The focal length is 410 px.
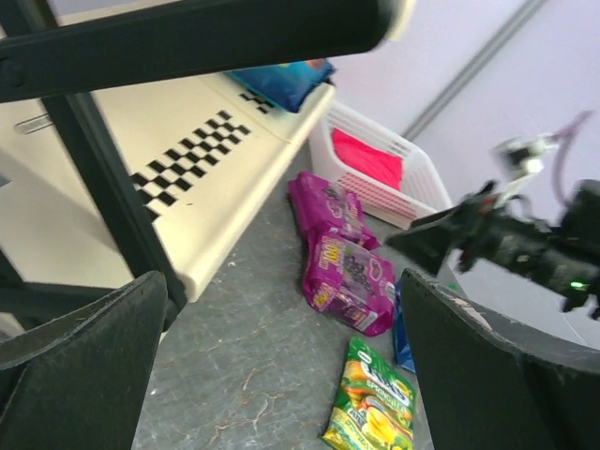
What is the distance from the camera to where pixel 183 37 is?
14.4 centimetres

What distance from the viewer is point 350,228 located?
72.6 cm

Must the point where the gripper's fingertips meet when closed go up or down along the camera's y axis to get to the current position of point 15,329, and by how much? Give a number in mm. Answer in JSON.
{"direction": "down", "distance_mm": 81}

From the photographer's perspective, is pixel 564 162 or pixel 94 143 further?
pixel 564 162

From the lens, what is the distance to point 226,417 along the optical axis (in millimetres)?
451

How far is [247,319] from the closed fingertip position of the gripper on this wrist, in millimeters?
424

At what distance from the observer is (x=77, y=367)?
8.2 cm

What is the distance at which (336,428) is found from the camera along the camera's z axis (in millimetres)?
496

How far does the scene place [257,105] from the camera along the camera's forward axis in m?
0.460

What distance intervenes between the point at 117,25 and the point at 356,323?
1.859ft

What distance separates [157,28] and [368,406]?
0.518 metres

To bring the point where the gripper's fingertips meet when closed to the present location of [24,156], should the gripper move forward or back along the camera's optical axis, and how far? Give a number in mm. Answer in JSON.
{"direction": "forward", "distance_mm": 103}

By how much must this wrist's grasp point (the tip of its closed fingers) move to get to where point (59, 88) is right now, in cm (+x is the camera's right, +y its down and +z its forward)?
(-9.7, -7.8, 2.1)

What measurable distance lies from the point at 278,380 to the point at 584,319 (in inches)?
24.38

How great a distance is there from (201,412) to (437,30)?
888mm

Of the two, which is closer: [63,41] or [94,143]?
[63,41]

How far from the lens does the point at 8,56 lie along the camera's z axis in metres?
0.166

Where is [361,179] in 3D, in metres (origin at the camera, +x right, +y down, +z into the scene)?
(0.118, -0.087, 0.784)

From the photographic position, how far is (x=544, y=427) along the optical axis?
0.068 m

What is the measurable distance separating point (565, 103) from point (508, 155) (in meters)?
0.556

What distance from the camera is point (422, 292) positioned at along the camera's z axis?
0.125 m

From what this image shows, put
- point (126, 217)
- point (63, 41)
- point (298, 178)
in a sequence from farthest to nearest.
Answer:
point (298, 178) > point (126, 217) > point (63, 41)

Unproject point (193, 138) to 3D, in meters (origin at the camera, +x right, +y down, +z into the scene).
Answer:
(-0.096, -0.078, 0.361)

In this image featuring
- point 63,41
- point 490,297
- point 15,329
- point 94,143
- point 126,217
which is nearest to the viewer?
point 63,41

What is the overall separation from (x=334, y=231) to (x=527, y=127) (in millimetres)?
531

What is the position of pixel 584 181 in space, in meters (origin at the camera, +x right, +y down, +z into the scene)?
(0.276, -0.042, 0.398)

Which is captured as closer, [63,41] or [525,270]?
[63,41]
